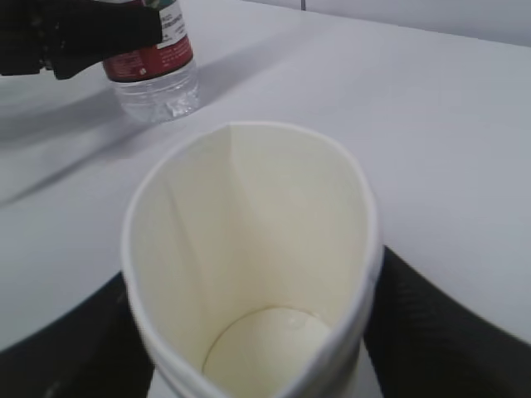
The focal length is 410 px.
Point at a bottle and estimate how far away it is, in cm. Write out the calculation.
Position in the image: (155, 82)
Opposite edges: (106, 72), (191, 49)
Apparent size = √((191 − 106)² + (72 − 49)²) = 88 px
Physical size ≈ 6.5 cm
Distance from the camera = focal length × physical size ÷ apparent size = 410 × 6.5 ÷ 88 = 30.3 cm
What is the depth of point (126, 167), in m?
0.29
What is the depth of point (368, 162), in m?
0.25
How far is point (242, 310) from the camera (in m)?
0.17
